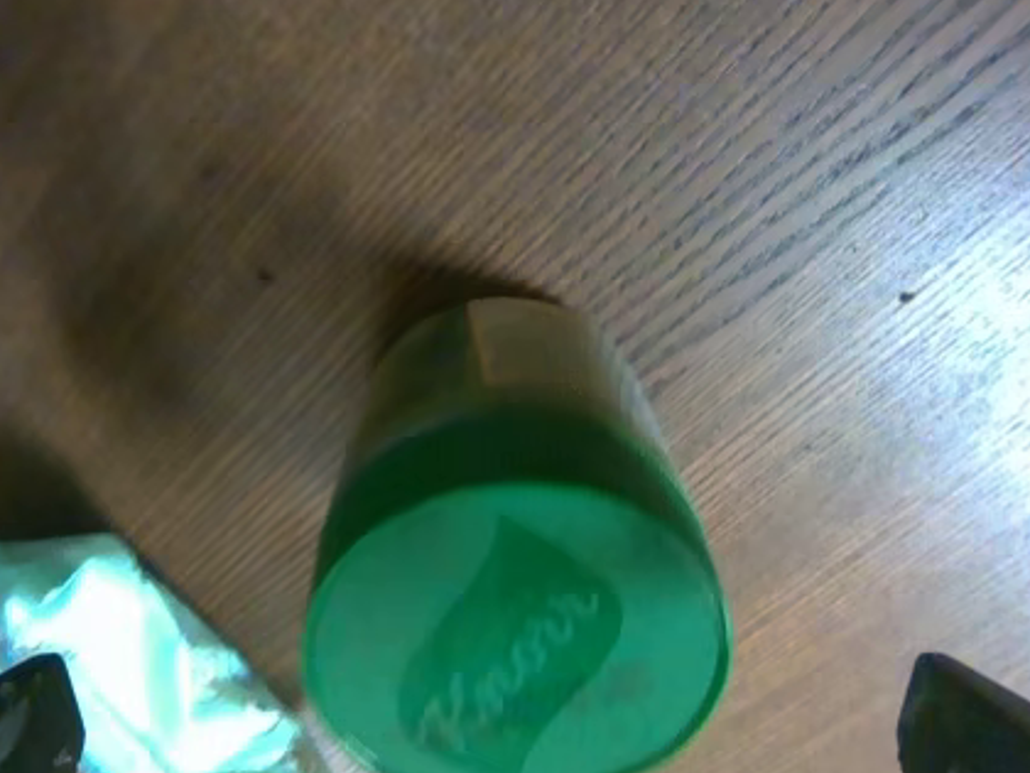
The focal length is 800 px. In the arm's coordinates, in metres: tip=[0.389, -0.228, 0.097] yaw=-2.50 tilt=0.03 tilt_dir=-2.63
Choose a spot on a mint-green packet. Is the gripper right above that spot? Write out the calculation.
Mint-green packet: at (199, 764)
Where the gripper would land: (491, 580)
Offset right in the picture ~ -0.070 m
Offset up in the picture ~ -0.091 m
Picture right, in the arm's axes = (cos(yaw), sin(yaw)) = (cos(-2.50), sin(-2.50)) = (-0.801, -0.598)
Picture up, in the arm's axes = (-sin(yaw), cos(yaw)) = (0.598, -0.801)
Move = offset right * picture right + offset up * picture up = -0.070 * (-0.801, -0.598) + (-0.091) * (0.598, -0.801) = (0.002, 0.115) m
New position = tip + move = (0.389, -0.228) + (0.002, 0.115) = (0.391, -0.113) m
Length of the move = sqrt(0.002**2 + 0.115**2) = 0.115 m
Lined up (within 0.02 m)? 0.115 >= 0.02, so no
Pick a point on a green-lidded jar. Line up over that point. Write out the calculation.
Green-lidded jar: at (516, 653)
Where the gripper would land: (491, 580)
Offset right in the picture ~ 0.004 m
Offset up in the picture ~ -0.014 m
Picture right, in the arm's axes = (cos(yaw), sin(yaw)) = (cos(-2.50), sin(-2.50)) = (-0.801, -0.598)
Picture up, in the arm's axes = (-sin(yaw), cos(yaw)) = (0.598, -0.801)
Move = offset right * picture right + offset up * picture up = 0.004 * (-0.801, -0.598) + (-0.014) * (0.598, -0.801) = (-0.012, 0.009) m
New position = tip + move = (0.389, -0.228) + (-0.012, 0.009) = (0.377, -0.219) m
Length of the move = sqrt((-0.012)**2 + 0.009**2) = 0.015 m
Lined up before the move (within 0.02 m)? 0.015 < 0.02, so yes
